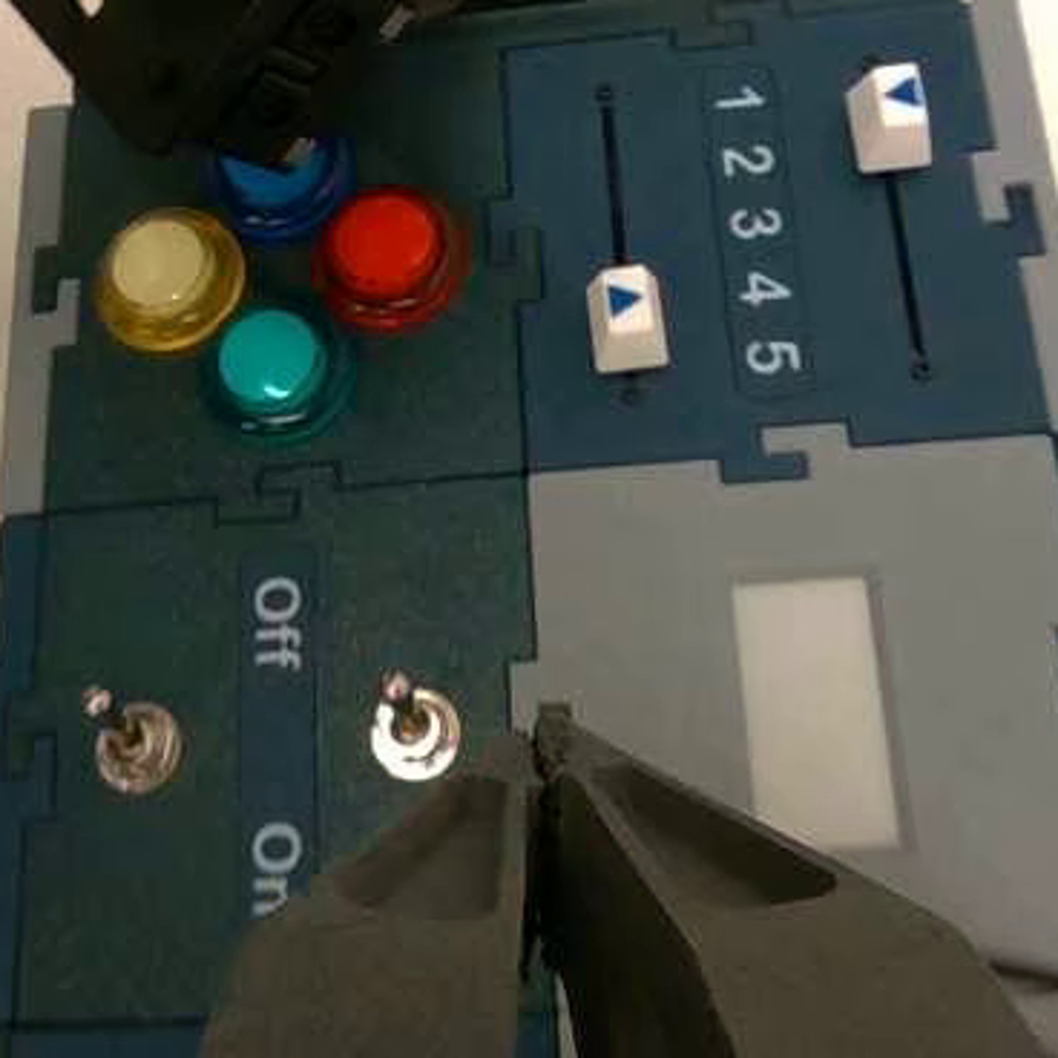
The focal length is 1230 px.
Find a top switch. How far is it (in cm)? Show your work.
Position in the image: (412, 737)
Endpoints: (402, 781), (428, 692)
Size in the image = √((428 - 402)² + (781 - 692)²) = 93 px
Actual size ≈ 1.7 cm
Depth = focal length · actual size / size in the image = 1230 · 1.7 / 93 = 22.5 cm
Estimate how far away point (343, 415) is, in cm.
24.5
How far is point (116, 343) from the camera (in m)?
0.256
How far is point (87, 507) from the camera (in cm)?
24.7
